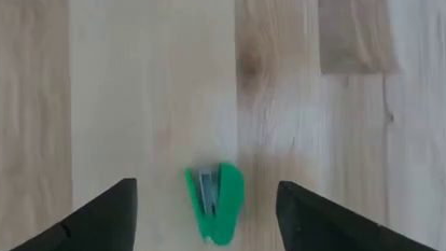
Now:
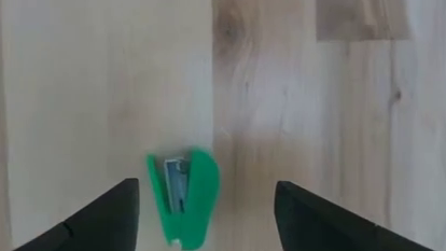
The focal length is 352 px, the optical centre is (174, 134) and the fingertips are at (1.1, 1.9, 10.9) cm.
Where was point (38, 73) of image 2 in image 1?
[97, 105]
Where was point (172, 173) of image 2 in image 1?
[206, 184]
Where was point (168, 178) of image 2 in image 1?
[202, 187]
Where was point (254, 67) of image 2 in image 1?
[271, 96]
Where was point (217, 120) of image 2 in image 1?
[241, 139]
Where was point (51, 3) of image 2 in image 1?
[109, 50]
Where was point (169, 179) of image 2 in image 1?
[203, 188]
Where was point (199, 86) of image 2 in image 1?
[226, 112]
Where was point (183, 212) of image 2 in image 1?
[215, 215]
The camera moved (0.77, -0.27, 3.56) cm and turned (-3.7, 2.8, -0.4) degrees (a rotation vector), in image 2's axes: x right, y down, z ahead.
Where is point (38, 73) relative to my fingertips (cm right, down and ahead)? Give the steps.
In image 1: (97, 105)
Lens distortion: small
Without the rotation = (97, 105) rotated by (3.7, -2.8, 0.4) degrees = (78, 81)
Disparity in x = 78 - 38 = 40 px
Pixels from centre = 78 - 174 = -96 px
Depth = (focal length · move right - pixels from centre · move ahead) / disparity = (352 · 0.77 - (-96) · 3.56) / 40 = (271.04 - (-341.76)) / 40 = 612.8 / 40 = 15.3 cm
Right of the camera = (x - centre x) · depth / focal length = (38 - 174) · 15.3 / 352 = -5.9 cm
Down from the camera = (y - centre y) · depth / focal length = (73 - 134) · 15.3 / 352 = -2.7 cm
From the fingertips = (right, down, depth) - fingertips = (-5.9, -2.7, 15.3) - (1.1, 1.9, 10.9) = (-7.0, -4.6, 4.4) cm
Is that point where the fingertips would close? no
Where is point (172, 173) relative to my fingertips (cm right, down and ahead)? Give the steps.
In image 1: (206, 184)
Lens distortion: small
Without the rotation = (206, 184) rotated by (3.7, -2.8, 0.4) degrees = (188, 161)
Disparity in x = 188 - 172 = 16 px
Pixels from centre = 188 - 174 = 14 px
Depth = (focal length · move right - pixels from centre · move ahead) / disparity = (352 · 0.77 - 14 · 3.56) / 16 = (271.04 - 49.84) / 16 = 221.2 / 16 = 13.8 cm
Right of the camera = (x - centre x) · depth / focal length = (172 - 174) · 13.8 / 352 = -0.1 cm
Down from the camera = (y - centre y) · depth / focal length = (173 - 134) · 13.8 / 352 = 1.5 cm
From the fingertips = (right, down, depth) - fingertips = (-0.1, 1.5, 13.8) - (1.1, 1.9, 10.9) = (-1.2, -0.4, 2.9) cm
Is that point where the fingertips would close? no
